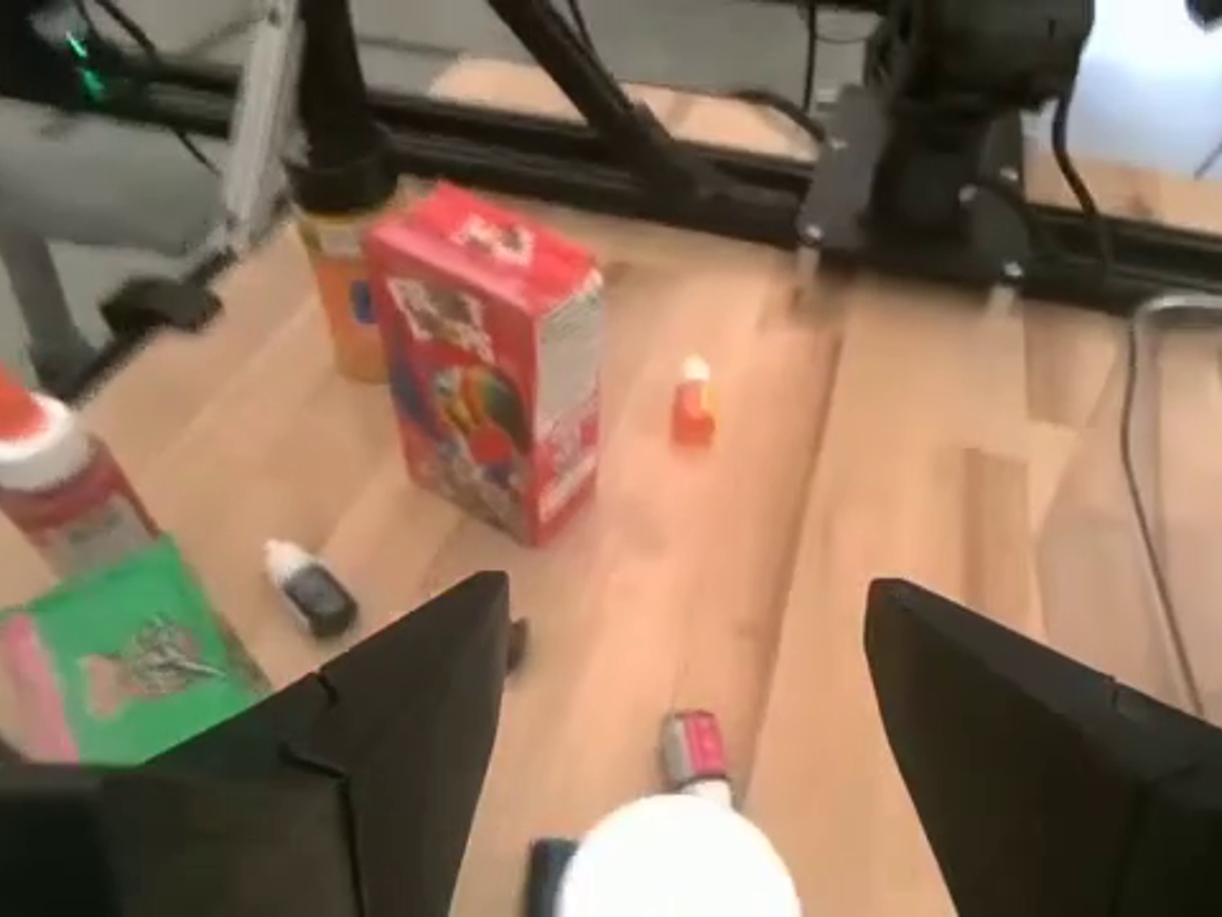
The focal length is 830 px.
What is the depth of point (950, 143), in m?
0.43
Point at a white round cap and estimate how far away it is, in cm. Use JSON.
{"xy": [686, 862], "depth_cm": 15.7}
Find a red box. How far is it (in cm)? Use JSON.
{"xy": [497, 357], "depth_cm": 27.5}
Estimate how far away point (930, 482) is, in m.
0.37
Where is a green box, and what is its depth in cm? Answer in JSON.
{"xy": [110, 648], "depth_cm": 16.4}
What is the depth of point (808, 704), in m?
0.29
